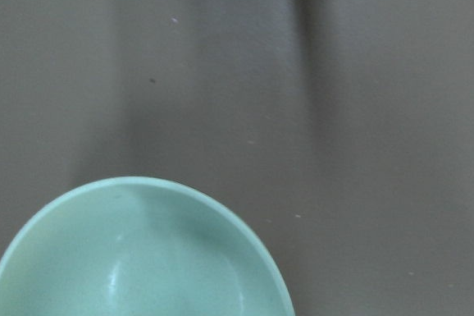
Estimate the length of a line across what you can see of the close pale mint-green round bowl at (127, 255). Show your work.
Physical span ≈ 13.3 cm
Edge pixels: (3, 256), (270, 256)
Span in the image = 270 − 3 = 267 px
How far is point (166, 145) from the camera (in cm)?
24.4
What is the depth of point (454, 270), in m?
0.23
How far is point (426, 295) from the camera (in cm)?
22.9
